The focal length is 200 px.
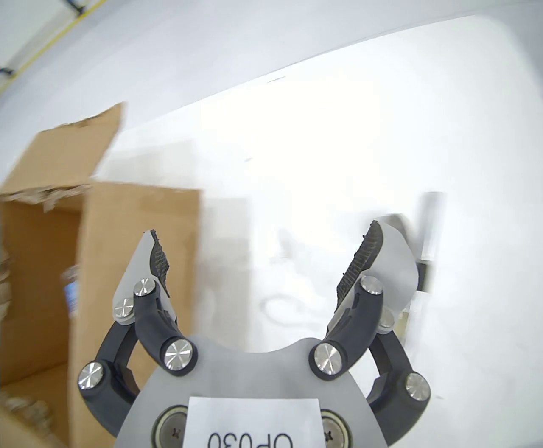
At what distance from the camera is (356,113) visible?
29.8 cm

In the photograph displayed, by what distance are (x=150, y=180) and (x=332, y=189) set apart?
333 mm

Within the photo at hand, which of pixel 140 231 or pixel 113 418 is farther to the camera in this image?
pixel 140 231

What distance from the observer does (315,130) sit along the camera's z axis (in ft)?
1.029

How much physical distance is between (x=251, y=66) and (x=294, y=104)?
97.8 cm

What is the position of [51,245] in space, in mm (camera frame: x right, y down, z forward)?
(-366, 53, 341)

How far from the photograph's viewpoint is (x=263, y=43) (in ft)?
3.545

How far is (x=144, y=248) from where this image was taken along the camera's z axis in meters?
0.103

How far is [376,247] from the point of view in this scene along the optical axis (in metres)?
0.085

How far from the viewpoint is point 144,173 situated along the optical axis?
401mm

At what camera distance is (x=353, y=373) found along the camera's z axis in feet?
0.827

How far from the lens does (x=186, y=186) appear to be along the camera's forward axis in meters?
0.368

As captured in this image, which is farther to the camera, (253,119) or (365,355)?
(253,119)

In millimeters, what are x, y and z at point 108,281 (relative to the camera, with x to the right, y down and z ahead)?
(-152, 66, 199)

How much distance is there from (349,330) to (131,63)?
6.555ft

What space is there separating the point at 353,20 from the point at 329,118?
1.105m

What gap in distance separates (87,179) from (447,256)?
436mm

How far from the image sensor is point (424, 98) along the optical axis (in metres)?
0.272

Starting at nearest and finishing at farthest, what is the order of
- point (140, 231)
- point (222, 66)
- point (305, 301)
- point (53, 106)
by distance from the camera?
point (140, 231) < point (305, 301) < point (222, 66) < point (53, 106)

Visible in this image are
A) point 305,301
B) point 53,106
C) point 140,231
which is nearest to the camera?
point 140,231

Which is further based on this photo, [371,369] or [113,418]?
[371,369]

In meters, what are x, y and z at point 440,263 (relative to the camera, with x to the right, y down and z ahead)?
(0.226, 0.061, 0.240)

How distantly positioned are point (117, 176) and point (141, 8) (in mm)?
2043
